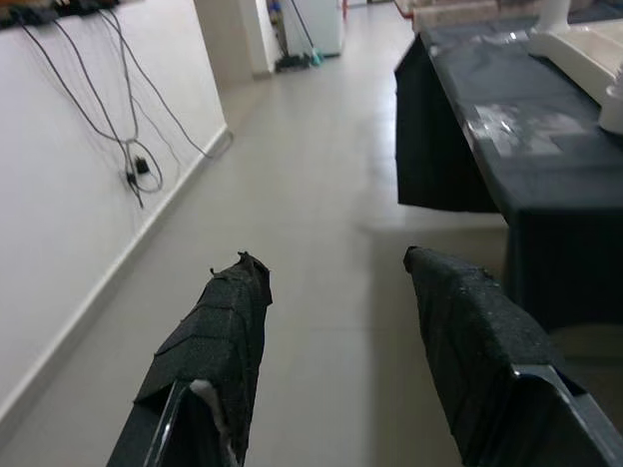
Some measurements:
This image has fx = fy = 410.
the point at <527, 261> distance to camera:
299 millimeters.
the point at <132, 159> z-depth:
1488 millimeters.
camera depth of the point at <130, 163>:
1484 millimeters.
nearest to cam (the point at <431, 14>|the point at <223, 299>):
The point at <223, 299>.
